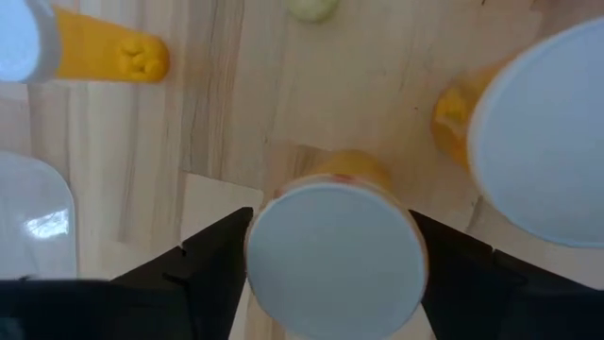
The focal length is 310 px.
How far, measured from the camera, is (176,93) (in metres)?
0.144

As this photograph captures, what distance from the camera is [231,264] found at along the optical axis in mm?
83

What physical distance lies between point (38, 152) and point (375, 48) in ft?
0.606

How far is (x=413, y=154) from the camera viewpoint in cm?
13.1

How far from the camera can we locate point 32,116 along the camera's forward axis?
6.36 inches

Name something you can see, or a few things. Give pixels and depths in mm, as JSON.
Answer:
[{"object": "upright bottle", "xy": [332, 255], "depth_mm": 73}]

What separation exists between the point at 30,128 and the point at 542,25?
244 mm

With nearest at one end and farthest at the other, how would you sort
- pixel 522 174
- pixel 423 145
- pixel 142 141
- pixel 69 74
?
pixel 522 174
pixel 69 74
pixel 423 145
pixel 142 141

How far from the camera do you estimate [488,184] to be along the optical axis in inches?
2.55

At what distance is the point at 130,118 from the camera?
151 mm

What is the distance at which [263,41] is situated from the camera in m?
0.131

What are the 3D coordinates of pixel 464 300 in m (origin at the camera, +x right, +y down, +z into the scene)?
(0.038, 0.030, 0.072)

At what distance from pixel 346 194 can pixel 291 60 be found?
82mm

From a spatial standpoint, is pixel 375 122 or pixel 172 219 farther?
pixel 172 219

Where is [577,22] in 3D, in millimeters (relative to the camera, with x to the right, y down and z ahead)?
(99, -55, 110)

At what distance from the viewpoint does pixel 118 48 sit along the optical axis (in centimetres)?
11.8

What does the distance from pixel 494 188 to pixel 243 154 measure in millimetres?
107

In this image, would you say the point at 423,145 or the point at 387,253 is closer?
the point at 387,253
